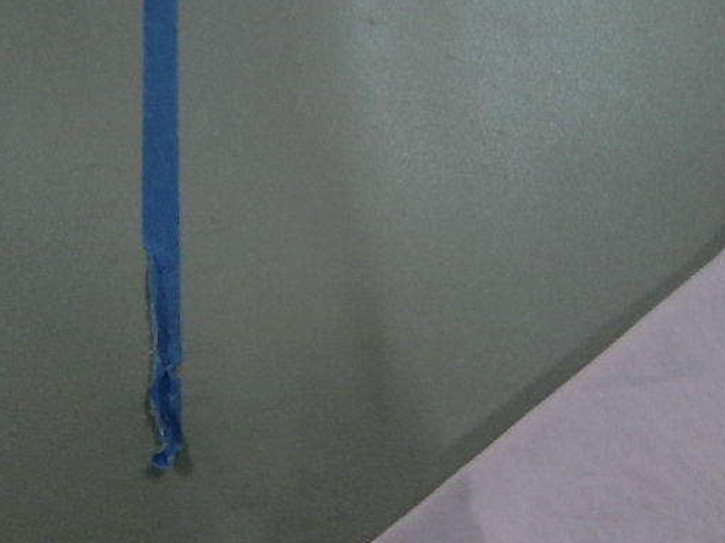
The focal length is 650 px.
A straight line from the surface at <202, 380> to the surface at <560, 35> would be 14.7 cm long.
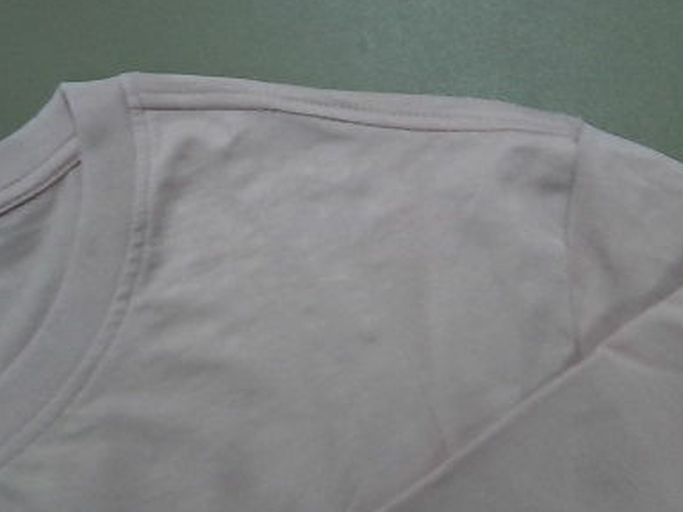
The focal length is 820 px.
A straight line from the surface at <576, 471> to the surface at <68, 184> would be 16.0 cm long.
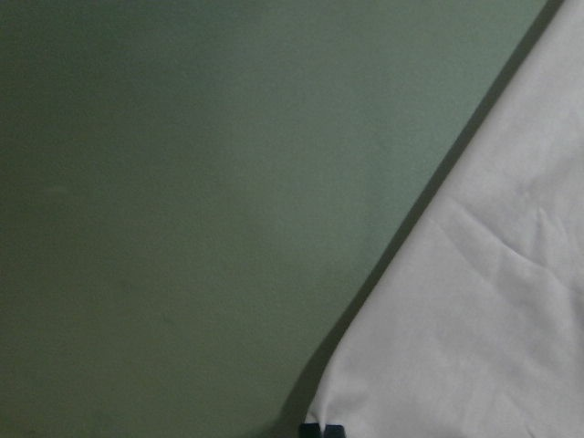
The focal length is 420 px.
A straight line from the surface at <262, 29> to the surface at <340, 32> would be 3.3 cm long.
